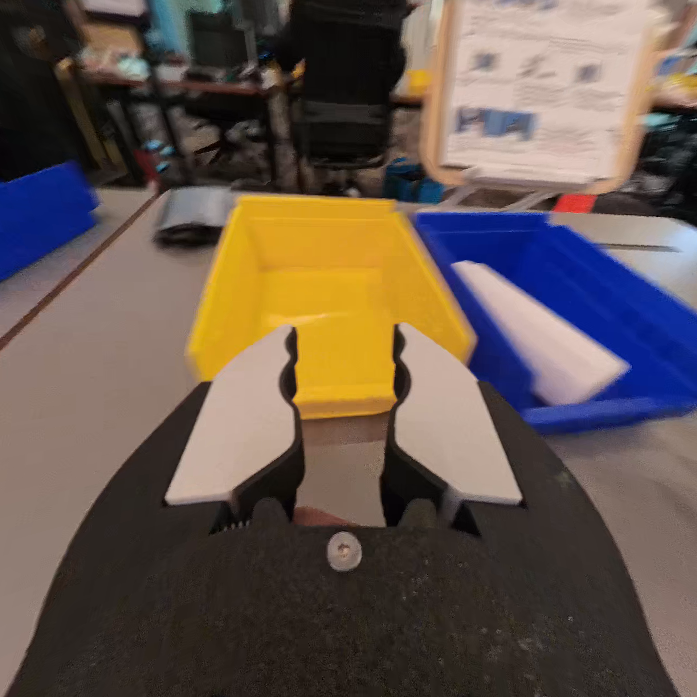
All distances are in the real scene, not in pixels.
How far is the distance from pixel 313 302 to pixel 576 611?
0.385 meters

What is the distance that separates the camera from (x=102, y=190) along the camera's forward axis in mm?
638

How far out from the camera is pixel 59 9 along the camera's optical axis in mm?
757

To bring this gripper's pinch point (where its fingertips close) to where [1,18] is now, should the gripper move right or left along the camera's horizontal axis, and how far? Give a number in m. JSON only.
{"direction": "left", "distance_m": 0.914}

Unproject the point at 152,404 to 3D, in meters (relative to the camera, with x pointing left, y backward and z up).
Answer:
(0.191, -0.284, -0.055)

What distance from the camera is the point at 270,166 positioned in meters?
2.380

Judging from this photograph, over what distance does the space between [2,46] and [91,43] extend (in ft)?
5.241

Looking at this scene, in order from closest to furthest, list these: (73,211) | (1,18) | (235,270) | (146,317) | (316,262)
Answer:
(235,270) → (146,317) → (316,262) → (73,211) → (1,18)

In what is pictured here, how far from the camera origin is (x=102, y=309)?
0.370 metres

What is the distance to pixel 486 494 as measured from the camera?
0.201 ft

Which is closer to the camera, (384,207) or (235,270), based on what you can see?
(235,270)

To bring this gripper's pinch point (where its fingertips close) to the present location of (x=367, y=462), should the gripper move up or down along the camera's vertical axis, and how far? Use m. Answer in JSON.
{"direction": "down", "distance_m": 0.112}

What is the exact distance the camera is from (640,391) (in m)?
0.320

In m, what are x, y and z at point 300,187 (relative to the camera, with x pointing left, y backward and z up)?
(0.394, -2.414, 1.332)

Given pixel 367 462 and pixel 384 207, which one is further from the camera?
pixel 384 207

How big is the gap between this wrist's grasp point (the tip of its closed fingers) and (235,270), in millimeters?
230

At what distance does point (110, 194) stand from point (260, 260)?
47.2 cm

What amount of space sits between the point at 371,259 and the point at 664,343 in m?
0.357

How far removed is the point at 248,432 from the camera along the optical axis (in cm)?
7.5

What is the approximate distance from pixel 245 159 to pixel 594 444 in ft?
10.684

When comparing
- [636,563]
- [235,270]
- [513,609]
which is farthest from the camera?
[235,270]

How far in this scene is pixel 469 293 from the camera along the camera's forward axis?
0.917 ft

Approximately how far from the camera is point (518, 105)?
1.419 feet

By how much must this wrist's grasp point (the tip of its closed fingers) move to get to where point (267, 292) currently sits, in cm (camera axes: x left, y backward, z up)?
(11.3, -27.1, 6.9)

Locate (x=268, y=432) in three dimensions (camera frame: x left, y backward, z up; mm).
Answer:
(20, -75, -21)

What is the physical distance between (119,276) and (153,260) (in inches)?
2.17
